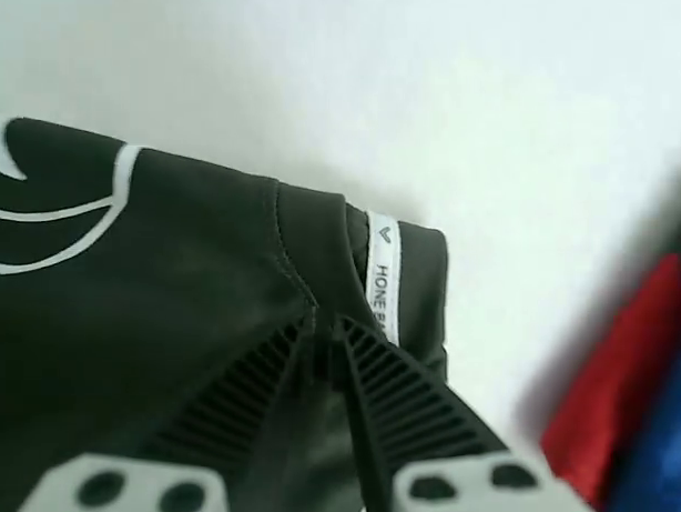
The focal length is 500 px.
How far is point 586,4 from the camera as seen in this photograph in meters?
0.16

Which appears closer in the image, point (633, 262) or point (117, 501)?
point (117, 501)

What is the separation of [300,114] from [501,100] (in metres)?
0.07

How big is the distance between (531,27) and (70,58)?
15.1cm

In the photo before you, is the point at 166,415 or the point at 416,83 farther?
the point at 416,83

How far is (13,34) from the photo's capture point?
16.5 cm

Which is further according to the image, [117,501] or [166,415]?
[166,415]

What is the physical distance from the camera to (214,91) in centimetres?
16.8

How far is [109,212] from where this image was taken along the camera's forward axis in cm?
15.9

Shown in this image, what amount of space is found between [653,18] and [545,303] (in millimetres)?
102

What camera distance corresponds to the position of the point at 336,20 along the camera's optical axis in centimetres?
16.3

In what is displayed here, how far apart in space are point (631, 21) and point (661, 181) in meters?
0.06

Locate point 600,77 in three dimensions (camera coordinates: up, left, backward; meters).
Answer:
(0.060, -0.087, -0.165)

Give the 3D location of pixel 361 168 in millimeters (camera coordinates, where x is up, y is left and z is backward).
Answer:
(30, -7, -171)

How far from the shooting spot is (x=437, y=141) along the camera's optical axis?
0.556ft

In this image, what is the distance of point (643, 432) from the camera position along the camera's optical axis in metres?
0.15

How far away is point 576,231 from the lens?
17.5cm
